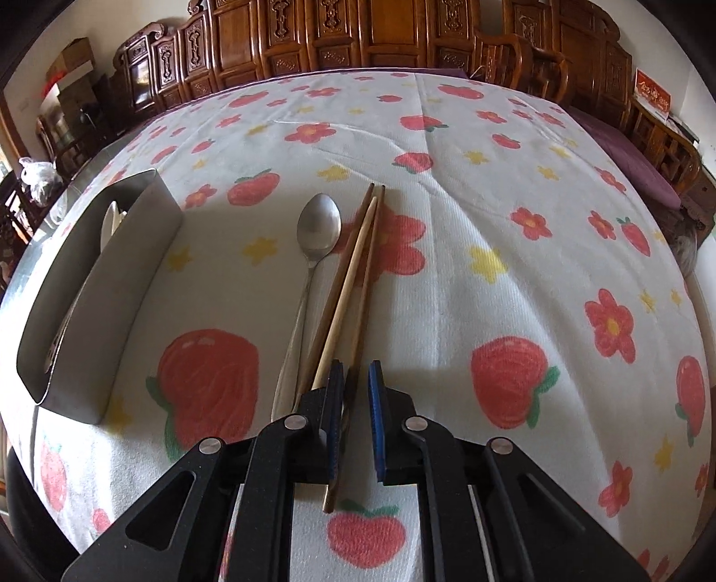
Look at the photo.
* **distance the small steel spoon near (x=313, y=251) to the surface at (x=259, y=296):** 0.043 m
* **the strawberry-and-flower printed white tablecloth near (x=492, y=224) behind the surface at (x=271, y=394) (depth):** 0.046 m
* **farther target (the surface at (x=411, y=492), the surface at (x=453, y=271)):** the surface at (x=453, y=271)
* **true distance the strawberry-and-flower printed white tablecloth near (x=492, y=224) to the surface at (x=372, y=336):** 0.120 m
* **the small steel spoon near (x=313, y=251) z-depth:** 0.170 m
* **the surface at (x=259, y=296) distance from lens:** 0.158 m
